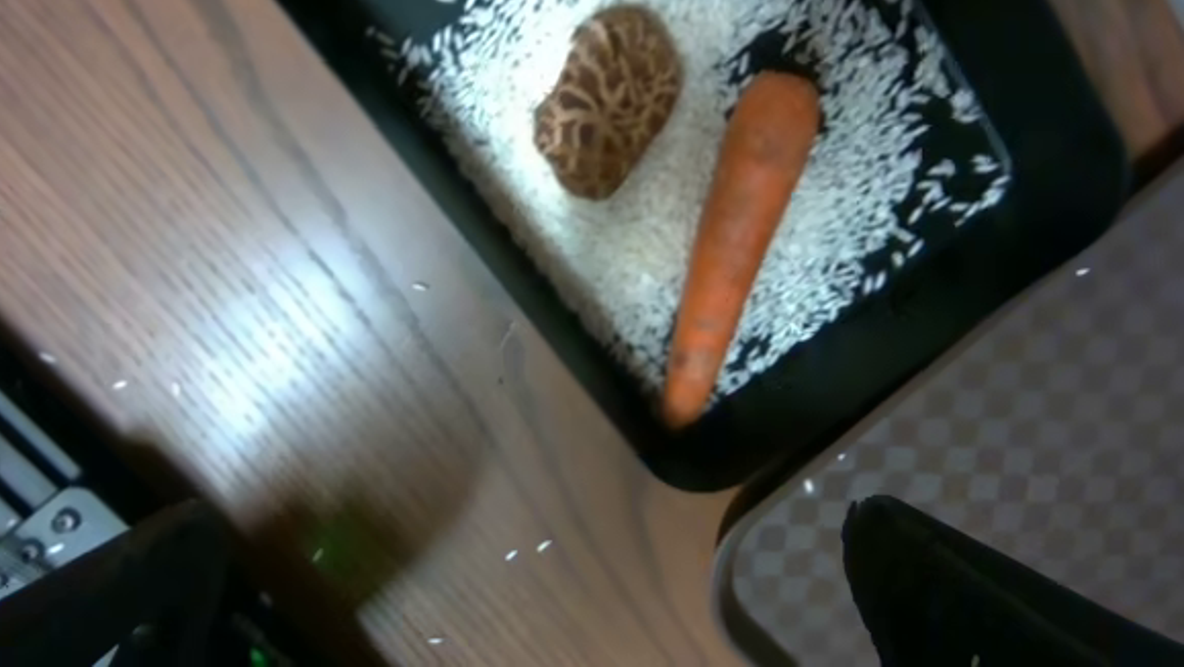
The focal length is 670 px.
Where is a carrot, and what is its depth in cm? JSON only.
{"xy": [771, 127], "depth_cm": 21.8}
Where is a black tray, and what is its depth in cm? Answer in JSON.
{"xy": [755, 438], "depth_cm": 26.2}
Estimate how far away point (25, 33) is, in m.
0.24
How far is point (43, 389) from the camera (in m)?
0.27
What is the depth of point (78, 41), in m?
0.24
